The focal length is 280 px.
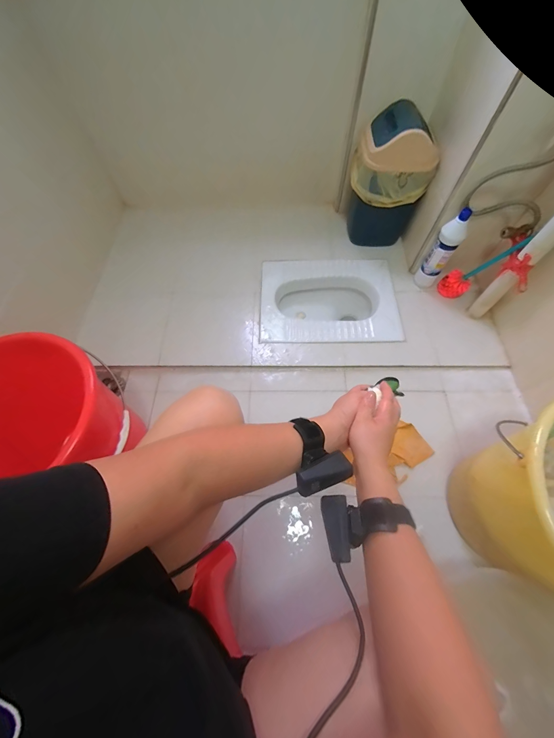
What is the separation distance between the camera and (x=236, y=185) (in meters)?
0.816

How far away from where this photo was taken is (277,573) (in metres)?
0.676

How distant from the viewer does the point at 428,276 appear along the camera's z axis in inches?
38.48

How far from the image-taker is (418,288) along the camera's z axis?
3.330 feet

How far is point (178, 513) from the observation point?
0.273 meters

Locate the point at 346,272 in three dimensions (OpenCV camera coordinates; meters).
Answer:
(0.268, -0.370, 1.076)

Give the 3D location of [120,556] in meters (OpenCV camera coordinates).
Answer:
(-0.131, 0.157, 0.234)

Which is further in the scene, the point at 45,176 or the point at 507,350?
the point at 507,350

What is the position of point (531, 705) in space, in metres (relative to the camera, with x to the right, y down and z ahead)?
(0.474, 0.628, 0.521)

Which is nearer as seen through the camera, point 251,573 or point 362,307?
point 251,573

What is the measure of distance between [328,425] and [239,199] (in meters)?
0.778

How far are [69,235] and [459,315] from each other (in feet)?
3.638

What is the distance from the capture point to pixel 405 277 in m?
1.044

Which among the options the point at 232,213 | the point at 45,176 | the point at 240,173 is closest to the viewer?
the point at 45,176

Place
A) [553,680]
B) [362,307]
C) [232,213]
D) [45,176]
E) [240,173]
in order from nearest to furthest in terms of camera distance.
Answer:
1. [45,176]
2. [553,680]
3. [240,173]
4. [232,213]
5. [362,307]

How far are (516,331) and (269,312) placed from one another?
2.561 ft

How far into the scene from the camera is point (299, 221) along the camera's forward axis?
39.40 inches

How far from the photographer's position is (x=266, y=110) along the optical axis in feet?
2.295

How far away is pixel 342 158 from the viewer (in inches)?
40.78

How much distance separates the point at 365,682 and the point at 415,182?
3.689ft

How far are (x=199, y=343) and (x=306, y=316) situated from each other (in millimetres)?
433

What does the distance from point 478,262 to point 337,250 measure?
495mm

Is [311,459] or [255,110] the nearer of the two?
[311,459]
